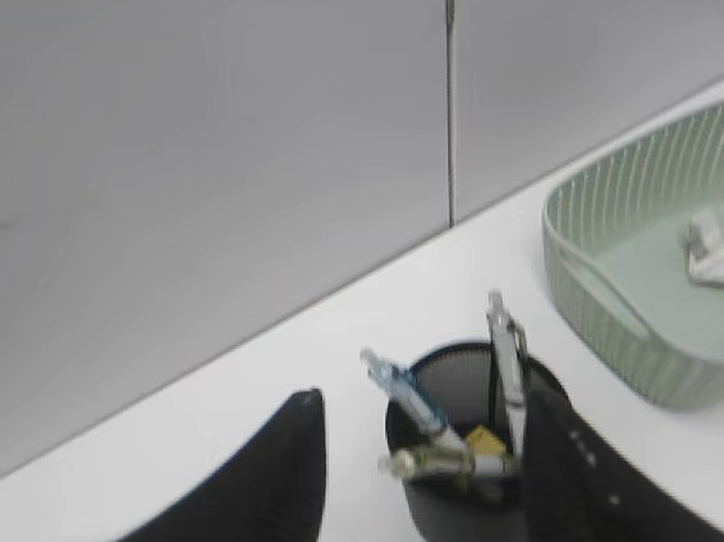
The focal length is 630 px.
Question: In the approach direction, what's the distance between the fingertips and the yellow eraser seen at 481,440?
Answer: About 17.8 centimetres.

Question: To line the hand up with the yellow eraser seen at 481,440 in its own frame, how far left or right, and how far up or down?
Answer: 3.4 centimetres right and 12.8 centimetres down.

